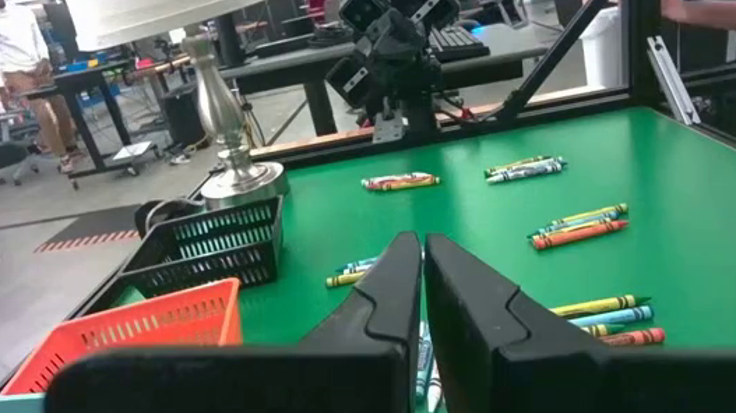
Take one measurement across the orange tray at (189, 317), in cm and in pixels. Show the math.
Physical span ≈ 15.7 cm
Edges: (24, 362), (236, 310)
Span in the image = √((236 − 24)² + (362 − 310)²) = 218 px
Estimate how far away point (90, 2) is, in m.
0.489
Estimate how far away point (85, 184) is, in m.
4.216
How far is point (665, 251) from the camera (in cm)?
38.3
